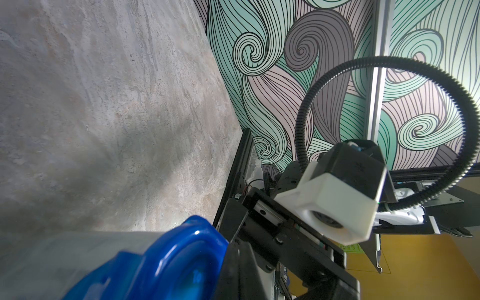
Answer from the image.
Q: Where does the blue lid at (174,273) sit laterally compared with the fingertips?
A: The side offset from the fingertips to the blue lid at (174,273) works out to 2.7 cm to the left.
